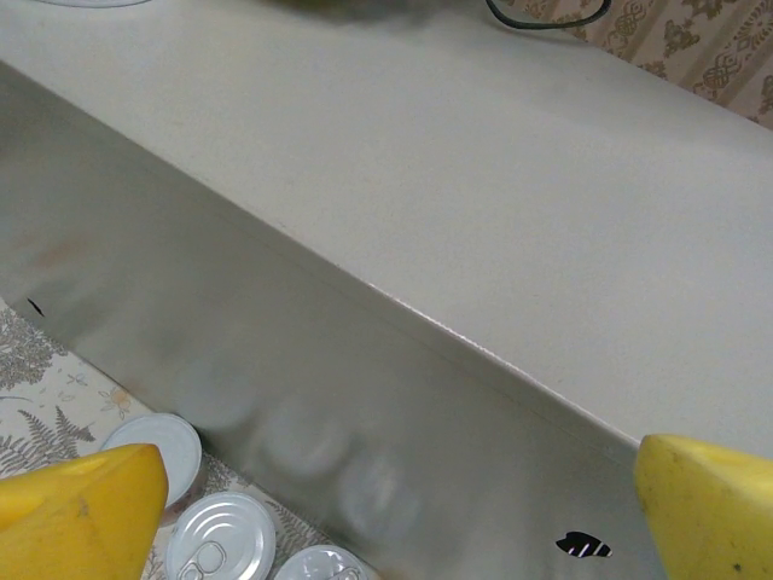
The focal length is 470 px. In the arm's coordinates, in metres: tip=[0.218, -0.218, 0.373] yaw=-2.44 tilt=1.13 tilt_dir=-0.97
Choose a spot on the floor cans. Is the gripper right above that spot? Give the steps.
Floor cans: at (220, 537)
Going straight down, the gripper lands at: (392, 474)
Error right in the image ≈ -0.068 m
Error up in the image ≈ 0.038 m (as if seen from straight overhead; perspective puts the point's pixel below the landing spot)
Image right, in the arm's axes = (cos(yaw), sin(yaw)) = (cos(-2.44), sin(-2.44)) = (-0.764, -0.645)
Image up, in the arm's axes = (-sin(yaw), cos(yaw)) = (0.645, -0.764)
Move = error right × image right + error up × image up = -0.068 × (-0.764, -0.645) + 0.038 × (0.645, -0.764) = (0.076, 0.015) m
Goal = tip + move = (0.218, -0.218) + (0.076, 0.015) = (0.294, -0.203) m
Distance to move = √(0.076² + 0.015²) = 0.077 m
Lined up (within 0.02 m)? 0.077 ≥ 0.02, so no
